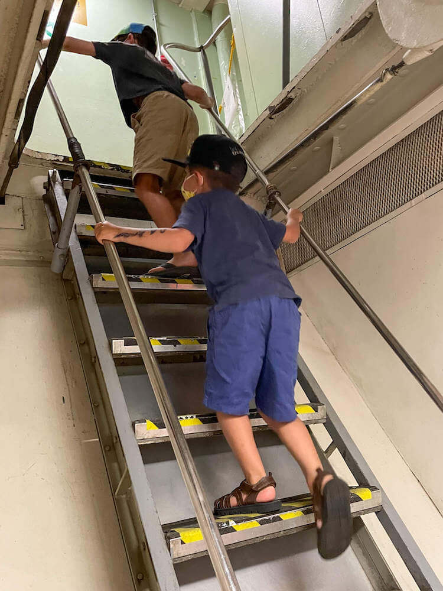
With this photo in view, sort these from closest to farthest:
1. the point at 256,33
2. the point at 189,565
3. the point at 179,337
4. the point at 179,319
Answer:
the point at 189,565
the point at 179,337
the point at 179,319
the point at 256,33

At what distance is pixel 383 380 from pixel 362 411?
0.57 ft

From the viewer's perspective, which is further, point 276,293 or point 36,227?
point 36,227

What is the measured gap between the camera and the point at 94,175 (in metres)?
2.50

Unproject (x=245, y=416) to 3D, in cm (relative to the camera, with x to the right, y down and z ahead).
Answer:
(7, 34, 126)

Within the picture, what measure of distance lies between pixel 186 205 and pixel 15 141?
1.15 meters

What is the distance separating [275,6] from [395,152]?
1.29m

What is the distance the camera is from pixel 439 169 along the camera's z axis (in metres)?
1.81

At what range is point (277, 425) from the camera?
1.32 m

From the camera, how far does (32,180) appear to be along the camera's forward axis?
2.31m

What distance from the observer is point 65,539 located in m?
1.35

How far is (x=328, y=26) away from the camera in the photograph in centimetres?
218

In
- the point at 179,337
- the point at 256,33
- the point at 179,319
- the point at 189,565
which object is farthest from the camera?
the point at 256,33

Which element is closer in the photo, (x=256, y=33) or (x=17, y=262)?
(x=17, y=262)

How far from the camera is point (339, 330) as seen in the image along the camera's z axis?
2248mm

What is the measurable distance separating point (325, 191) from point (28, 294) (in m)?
1.51

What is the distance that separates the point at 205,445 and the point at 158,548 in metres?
0.49

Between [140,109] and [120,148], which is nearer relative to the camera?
[140,109]

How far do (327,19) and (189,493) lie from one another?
2.22 meters

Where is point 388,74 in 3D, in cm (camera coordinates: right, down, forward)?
(61, -81, 166)

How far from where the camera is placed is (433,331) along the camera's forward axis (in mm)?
1800

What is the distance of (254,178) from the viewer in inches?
101

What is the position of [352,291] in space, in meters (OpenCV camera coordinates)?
(0.46, -0.01, 1.61)
